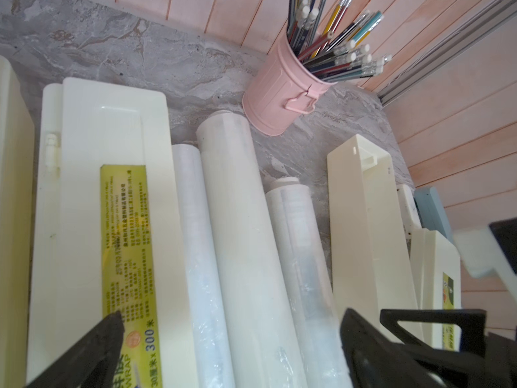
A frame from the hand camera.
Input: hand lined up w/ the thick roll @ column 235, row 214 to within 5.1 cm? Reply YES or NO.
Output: YES
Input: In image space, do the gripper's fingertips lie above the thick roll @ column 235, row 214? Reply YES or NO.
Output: NO
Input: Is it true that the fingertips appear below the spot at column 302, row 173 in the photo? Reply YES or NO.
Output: YES
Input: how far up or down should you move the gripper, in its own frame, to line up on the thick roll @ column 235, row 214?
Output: 3.3 cm down
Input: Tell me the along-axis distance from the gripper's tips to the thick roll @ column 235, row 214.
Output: 13.3 cm
